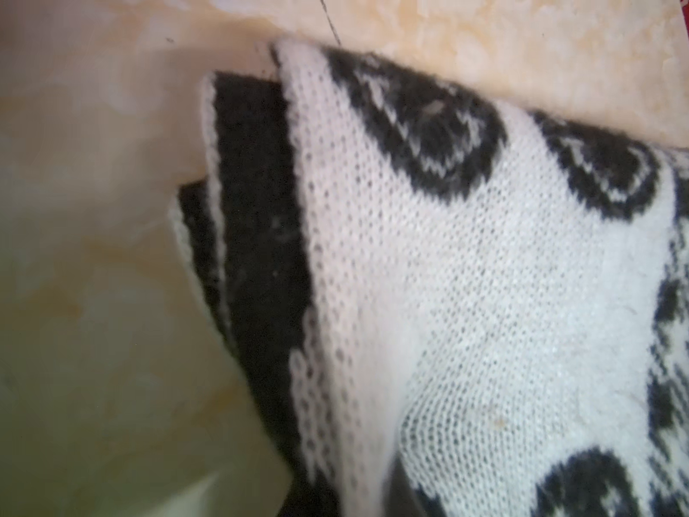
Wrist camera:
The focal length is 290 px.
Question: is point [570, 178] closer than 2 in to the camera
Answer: no

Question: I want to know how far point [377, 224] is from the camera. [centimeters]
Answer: Looking through the camera, point [377, 224] is about 7.4 cm away.

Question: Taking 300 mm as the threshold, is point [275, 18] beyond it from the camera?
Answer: no

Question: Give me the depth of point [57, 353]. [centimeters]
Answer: Relative to the camera, point [57, 353] sits at a depth of 8.5 cm.

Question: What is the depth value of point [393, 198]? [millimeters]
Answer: The camera sees point [393, 198] at a depth of 76 mm.

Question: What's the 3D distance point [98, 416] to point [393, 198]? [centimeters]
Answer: Point [98, 416] and point [393, 198] sit about 10.7 cm from each other.

